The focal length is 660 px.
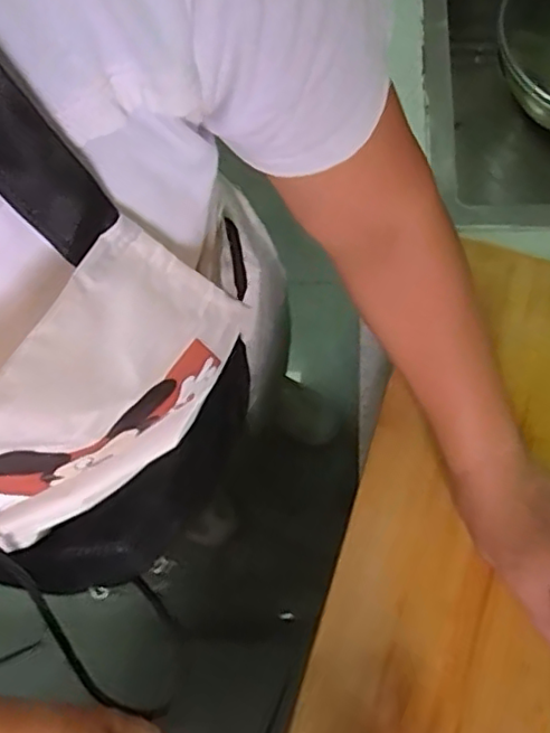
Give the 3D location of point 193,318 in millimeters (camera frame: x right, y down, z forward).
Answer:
(-33, -23, 291)

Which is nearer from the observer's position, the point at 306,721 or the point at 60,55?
the point at 60,55

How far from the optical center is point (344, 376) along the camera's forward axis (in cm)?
141.7

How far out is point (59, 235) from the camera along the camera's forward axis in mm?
214

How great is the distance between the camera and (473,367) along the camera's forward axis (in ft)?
1.33

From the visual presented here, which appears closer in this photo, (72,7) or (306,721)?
(72,7)

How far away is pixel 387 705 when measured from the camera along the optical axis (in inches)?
19.17

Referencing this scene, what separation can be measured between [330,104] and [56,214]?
110mm

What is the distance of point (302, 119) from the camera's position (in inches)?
9.50

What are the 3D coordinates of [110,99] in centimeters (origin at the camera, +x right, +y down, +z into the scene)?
(-4.8, -8.0, 19.3)

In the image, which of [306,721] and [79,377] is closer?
[79,377]

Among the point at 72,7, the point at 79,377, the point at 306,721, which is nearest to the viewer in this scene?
the point at 72,7

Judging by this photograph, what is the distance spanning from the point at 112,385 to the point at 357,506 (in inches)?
11.58

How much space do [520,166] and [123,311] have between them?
0.69 meters

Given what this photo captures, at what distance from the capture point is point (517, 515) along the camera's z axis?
440 millimetres

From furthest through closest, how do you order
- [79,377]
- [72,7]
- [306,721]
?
[306,721] → [79,377] → [72,7]

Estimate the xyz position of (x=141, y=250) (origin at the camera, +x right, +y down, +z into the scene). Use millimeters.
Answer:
(-47, -44, 243)

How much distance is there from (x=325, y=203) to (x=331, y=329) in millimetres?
1066

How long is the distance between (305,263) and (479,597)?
38.20 inches

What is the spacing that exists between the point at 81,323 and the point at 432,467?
33.2 cm

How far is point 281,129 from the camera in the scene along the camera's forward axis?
0.780 ft

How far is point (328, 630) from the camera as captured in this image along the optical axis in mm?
498

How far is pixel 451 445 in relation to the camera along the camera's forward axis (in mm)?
452
